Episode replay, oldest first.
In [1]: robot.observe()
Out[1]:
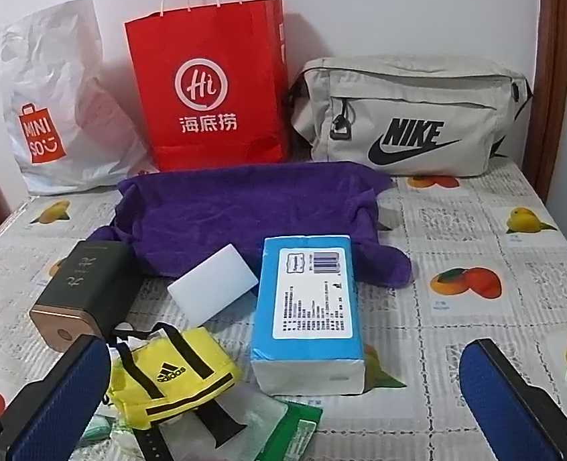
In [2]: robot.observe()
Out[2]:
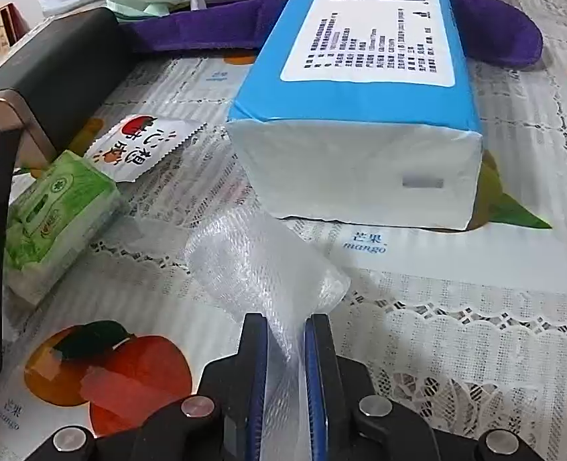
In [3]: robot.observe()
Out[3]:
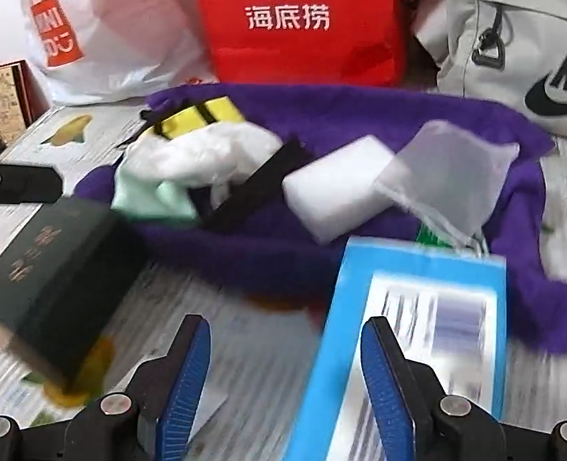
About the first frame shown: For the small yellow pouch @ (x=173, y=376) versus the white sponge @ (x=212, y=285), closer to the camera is the small yellow pouch.
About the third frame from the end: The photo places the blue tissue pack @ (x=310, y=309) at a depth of 13.6 inches.
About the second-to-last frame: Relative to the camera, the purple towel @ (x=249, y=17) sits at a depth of 10.1 inches.
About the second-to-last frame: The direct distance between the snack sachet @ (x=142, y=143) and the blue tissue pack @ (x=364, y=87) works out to 5.8 inches.
